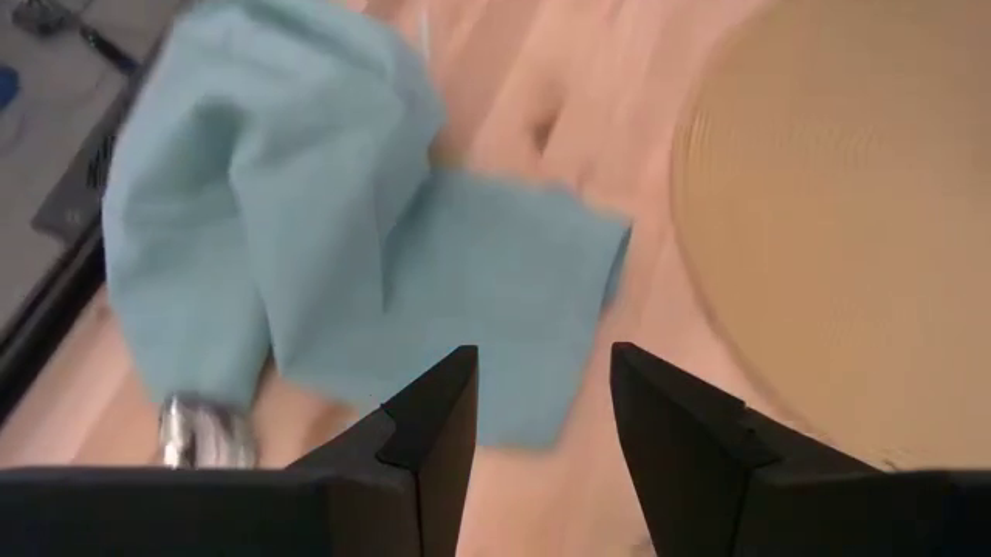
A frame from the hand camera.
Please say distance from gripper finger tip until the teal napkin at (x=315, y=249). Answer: Estimated at 18.2 cm.
